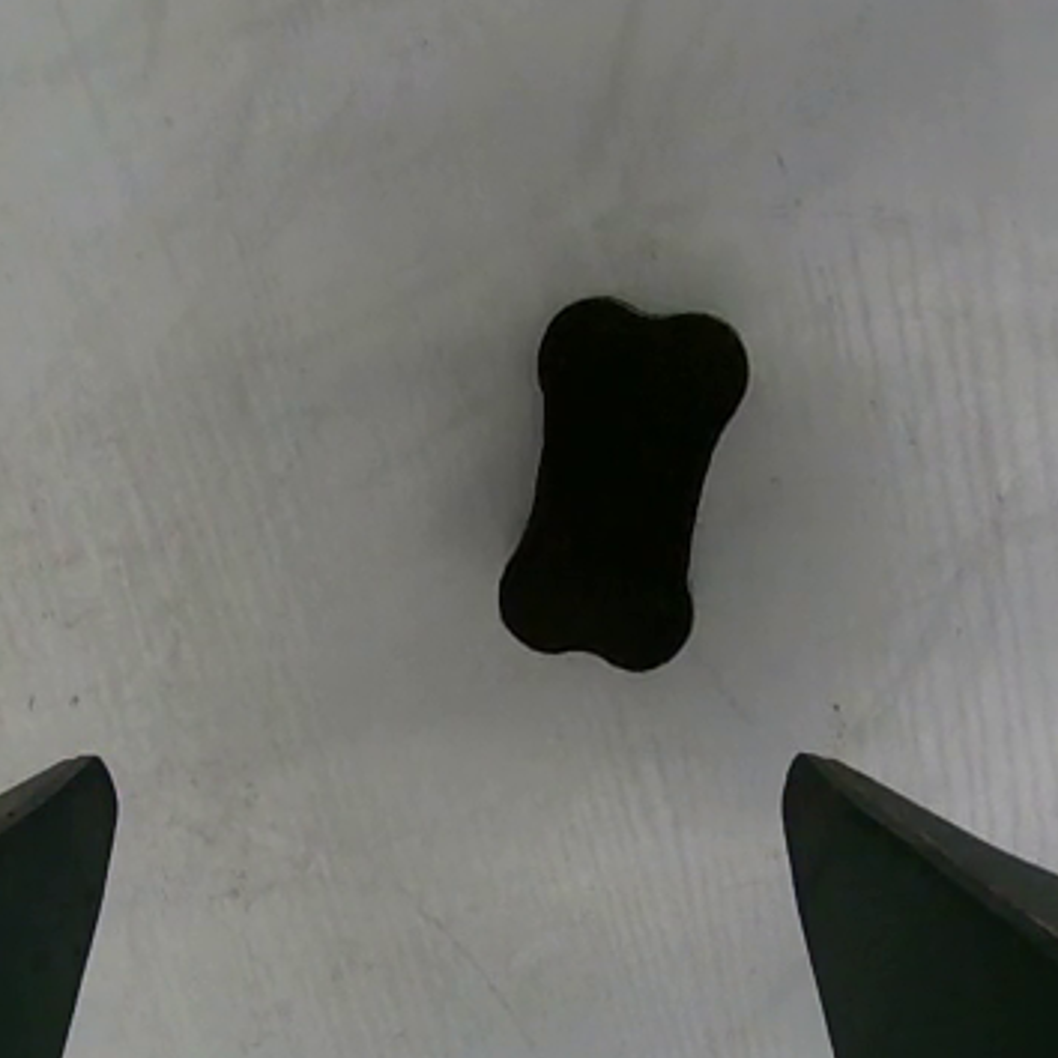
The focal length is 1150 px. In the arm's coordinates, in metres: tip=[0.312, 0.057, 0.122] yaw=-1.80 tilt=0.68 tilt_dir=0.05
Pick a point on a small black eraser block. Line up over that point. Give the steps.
Small black eraser block: at (641, 387)
Going straight down, the gripper lands at: (543, 629)
Offset right in the picture ≈ 0.018 m
Offset up in the picture ≈ 0.048 m
Picture right, in the arm's axes = (cos(yaw), sin(yaw)) = (cos(-1.80), sin(-1.80)) = (-0.227, -0.974)
Picture up, in the arm's axes = (-sin(yaw), cos(yaw)) = (0.974, -0.227)
Move = offset right × picture right + offset up × picture up = 0.018 × (-0.227, -0.974) + 0.048 × (0.974, -0.227) = (0.043, -0.028) m
Target = tip + move = (0.312, 0.057) + (0.043, -0.028) = (0.355, 0.029) m
Length of the move = √(0.043² + (-0.028)²) = 0.051 m
Lined up before moving (within 0.02 m)? 0.051 ≥ 0.02, so no
